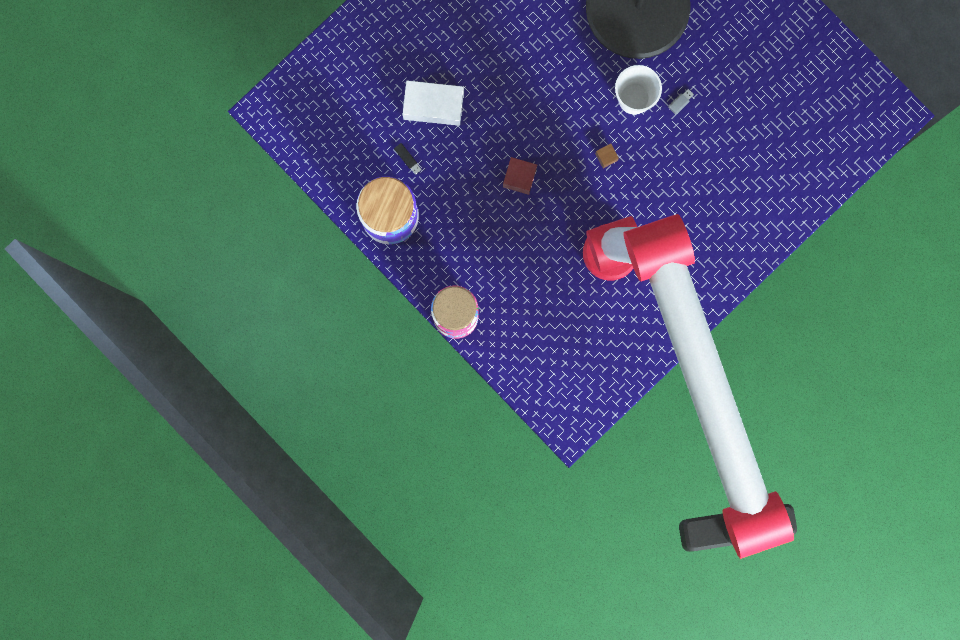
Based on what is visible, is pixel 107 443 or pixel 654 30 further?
pixel 107 443

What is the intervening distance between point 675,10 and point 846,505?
112.5 centimetres

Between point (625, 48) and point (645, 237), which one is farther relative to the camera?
point (625, 48)

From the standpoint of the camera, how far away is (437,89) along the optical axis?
9.293ft

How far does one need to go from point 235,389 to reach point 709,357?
4.861ft

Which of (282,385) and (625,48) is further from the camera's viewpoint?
(282,385)

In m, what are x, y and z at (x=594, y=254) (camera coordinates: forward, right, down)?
(2.734, 0.165, -0.094)

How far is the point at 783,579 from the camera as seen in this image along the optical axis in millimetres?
3528

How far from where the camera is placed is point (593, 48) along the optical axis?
2.881m

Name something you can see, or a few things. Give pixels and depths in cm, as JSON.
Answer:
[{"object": "USB stick", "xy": [680, 102], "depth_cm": 286.5}]

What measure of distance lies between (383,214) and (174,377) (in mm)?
447

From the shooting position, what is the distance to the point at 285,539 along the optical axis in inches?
100.70

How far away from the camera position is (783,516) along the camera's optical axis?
2281 millimetres

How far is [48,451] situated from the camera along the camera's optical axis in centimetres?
354.7

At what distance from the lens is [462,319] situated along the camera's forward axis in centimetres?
269.5

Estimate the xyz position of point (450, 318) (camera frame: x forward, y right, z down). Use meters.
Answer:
(2.695, -0.042, -0.002)

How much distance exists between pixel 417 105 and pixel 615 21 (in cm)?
32.8

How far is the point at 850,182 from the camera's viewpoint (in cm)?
286.5
